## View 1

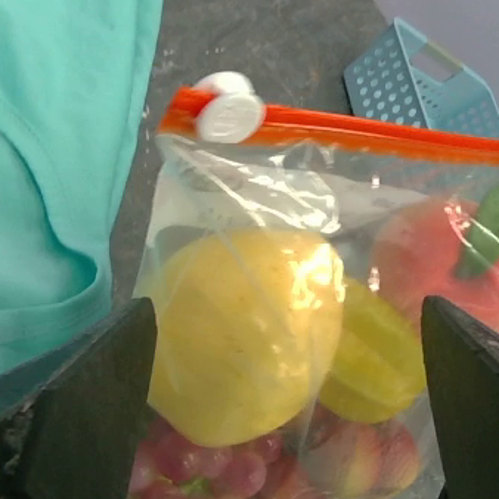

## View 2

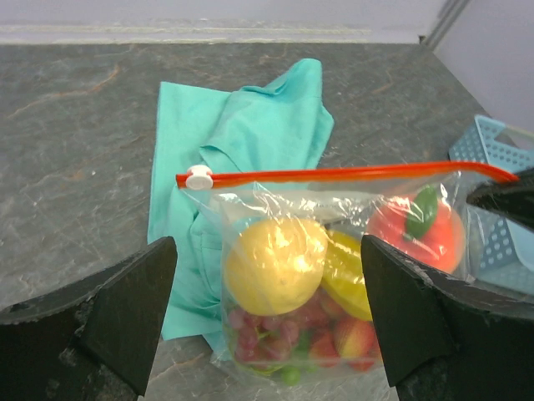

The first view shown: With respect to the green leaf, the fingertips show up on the left side of the frame.
